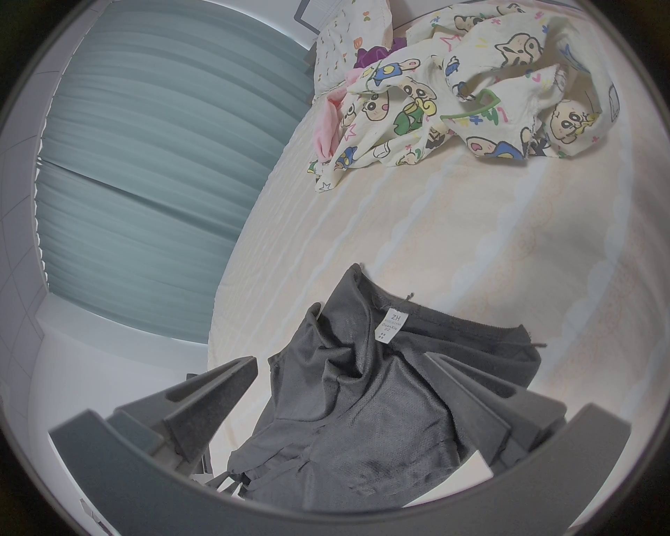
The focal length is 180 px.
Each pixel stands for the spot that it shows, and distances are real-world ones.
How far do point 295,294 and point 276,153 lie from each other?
1.360 m

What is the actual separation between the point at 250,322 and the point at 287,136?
1.368 m

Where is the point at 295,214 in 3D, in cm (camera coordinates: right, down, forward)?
(-9.1, -12.6, 40.7)

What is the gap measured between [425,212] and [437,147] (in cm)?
8.4

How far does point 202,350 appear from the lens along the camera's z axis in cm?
195.2

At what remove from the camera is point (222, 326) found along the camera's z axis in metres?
0.744

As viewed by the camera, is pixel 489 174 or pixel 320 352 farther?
pixel 320 352

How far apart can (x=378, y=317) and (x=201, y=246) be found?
1.741 metres

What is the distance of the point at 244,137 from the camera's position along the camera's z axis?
41.35 inches

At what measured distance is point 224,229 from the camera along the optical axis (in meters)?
1.383

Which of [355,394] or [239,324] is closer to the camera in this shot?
[355,394]

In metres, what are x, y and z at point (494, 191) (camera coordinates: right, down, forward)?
(0.127, -0.061, 0.107)

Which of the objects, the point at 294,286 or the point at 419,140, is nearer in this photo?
the point at 419,140

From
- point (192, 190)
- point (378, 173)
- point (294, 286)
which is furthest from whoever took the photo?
point (192, 190)

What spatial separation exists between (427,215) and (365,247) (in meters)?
0.076

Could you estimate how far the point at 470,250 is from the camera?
116 millimetres

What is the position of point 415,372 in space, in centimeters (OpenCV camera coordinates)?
(6.0, 7.7, 11.6)

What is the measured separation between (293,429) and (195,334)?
8.254 ft

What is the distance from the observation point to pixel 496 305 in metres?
0.092

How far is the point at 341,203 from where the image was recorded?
0.886ft

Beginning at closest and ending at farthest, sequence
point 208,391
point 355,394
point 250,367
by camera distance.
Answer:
point 208,391 < point 250,367 < point 355,394

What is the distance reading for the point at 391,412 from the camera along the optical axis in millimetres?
114

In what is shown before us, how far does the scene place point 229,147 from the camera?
104.5cm
